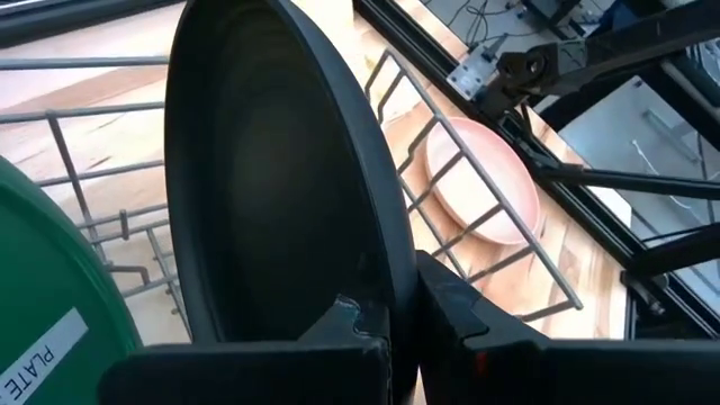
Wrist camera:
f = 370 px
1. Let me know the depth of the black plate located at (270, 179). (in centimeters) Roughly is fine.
17
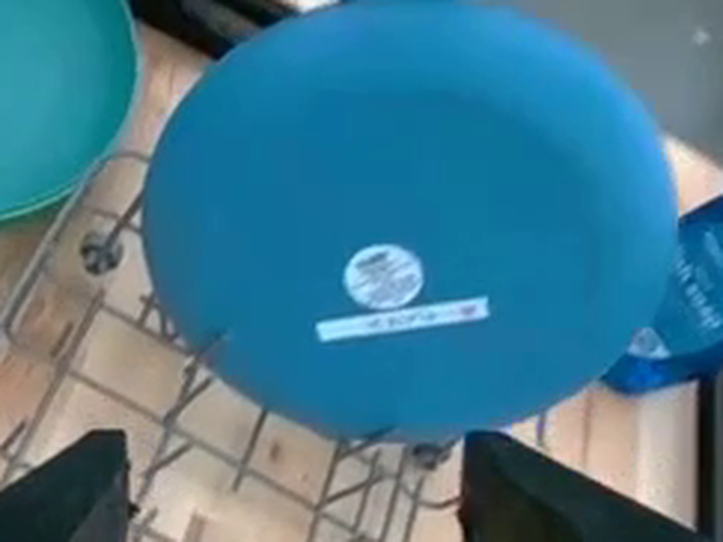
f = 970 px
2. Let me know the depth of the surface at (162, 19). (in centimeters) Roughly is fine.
68
